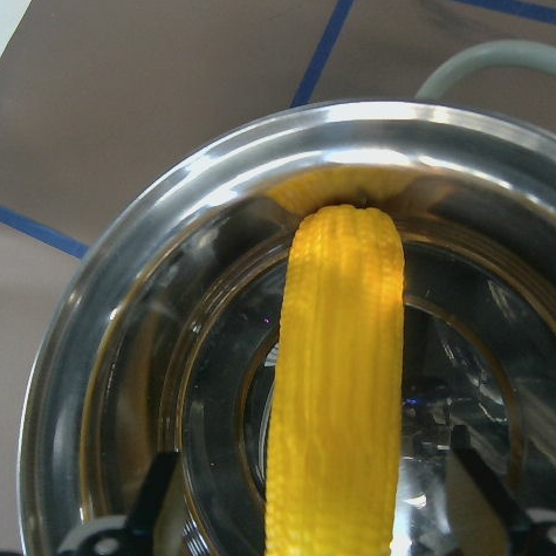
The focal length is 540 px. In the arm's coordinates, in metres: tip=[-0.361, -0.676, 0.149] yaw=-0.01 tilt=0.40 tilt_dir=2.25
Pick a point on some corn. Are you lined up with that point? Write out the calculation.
Corn: pixel (335, 420)
Where the gripper would land: (325, 459)
Error right in the image ≈ 0.004 m
Error up in the image ≈ 0.013 m
Image right, in the arm's axes = (cos(yaw), sin(yaw)) = (cos(-0.01), sin(-0.01)) = (1.000, -0.010)
Image up, in the arm's axes = (-sin(yaw), cos(yaw)) = (0.010, 1.000)
Move = error right · image right + error up · image up = 0.004 · (1.000, -0.010) + 0.013 · (0.010, 1.000) = (0.004, 0.013) m
Target = tip + move = (-0.361, -0.676) + (0.004, 0.013) = (-0.357, -0.663) m
Length of the move = √(0.004² + 0.013²) = 0.014 m
Lined up (within 0.02 m)? 0.014 < 0.02, so yes
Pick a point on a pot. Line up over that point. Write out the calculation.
Pot: pixel (520, 227)
Where the gripper would land: (325, 459)
Error right in the image ≈ 0.071 m
Error up in the image ≈ 0.081 m
Image right, in the arm's axes = (cos(yaw), sin(yaw)) = (cos(-0.01), sin(-0.01)) = (1.000, -0.010)
Image up, in the arm's axes = (-sin(yaw), cos(yaw)) = (0.010, 1.000)
Move = error right · image right + error up · image up = 0.071 · (1.000, -0.010) + 0.081 · (0.010, 1.000) = (0.072, 0.080) m
Target = tip + move = (-0.361, -0.676) + (0.072, 0.080) = (-0.289, -0.596) m
Length of the move = √(0.072² + 0.080²) = 0.108 m
Lined up to begin with (within 0.02 m)? 0.108 ≥ 0.02, so no
